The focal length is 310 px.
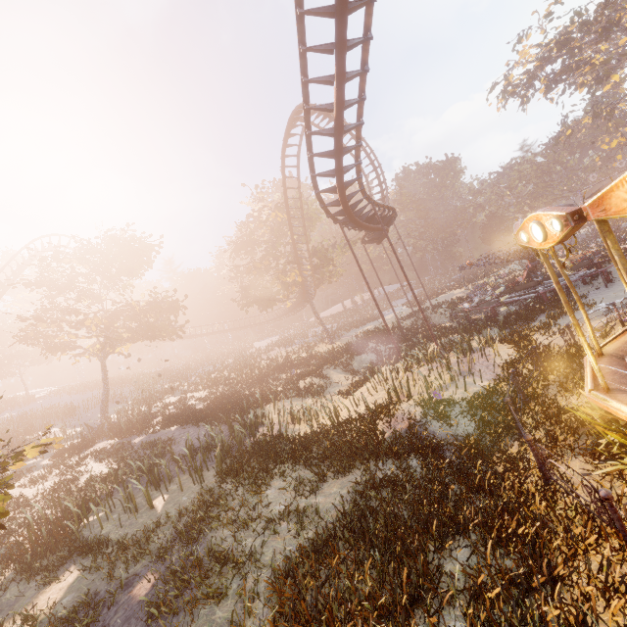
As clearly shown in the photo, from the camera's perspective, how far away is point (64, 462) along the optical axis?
18250mm

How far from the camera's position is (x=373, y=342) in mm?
26906

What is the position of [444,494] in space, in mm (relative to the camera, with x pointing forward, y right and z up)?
(7055, 2943, -4067)

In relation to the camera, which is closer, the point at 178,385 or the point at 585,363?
the point at 585,363

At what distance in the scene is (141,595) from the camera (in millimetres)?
6531

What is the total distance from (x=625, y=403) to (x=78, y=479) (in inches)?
785

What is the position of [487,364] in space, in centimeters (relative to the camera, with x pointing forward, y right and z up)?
(1428, 792, -234)

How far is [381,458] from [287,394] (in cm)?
1332

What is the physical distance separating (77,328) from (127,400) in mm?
13375

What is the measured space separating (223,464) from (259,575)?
6.95 m

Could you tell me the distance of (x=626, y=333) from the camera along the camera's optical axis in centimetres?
823

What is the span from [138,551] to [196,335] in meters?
45.8

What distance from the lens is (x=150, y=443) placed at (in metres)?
17.7

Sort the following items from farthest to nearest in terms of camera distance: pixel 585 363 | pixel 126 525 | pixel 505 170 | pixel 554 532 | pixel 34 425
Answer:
pixel 505 170
pixel 34 425
pixel 126 525
pixel 585 363
pixel 554 532

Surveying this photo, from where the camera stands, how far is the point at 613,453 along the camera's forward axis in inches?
253

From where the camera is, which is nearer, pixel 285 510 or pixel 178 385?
pixel 285 510

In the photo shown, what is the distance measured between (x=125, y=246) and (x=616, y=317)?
3036cm

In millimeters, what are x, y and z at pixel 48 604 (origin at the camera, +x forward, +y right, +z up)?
(7273, -6148, -6762)

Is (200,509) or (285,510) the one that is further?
(200,509)

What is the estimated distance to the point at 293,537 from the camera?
6.81 m

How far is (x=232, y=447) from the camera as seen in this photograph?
13.6 m

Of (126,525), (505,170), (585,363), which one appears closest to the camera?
(585,363)

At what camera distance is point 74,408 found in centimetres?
3034
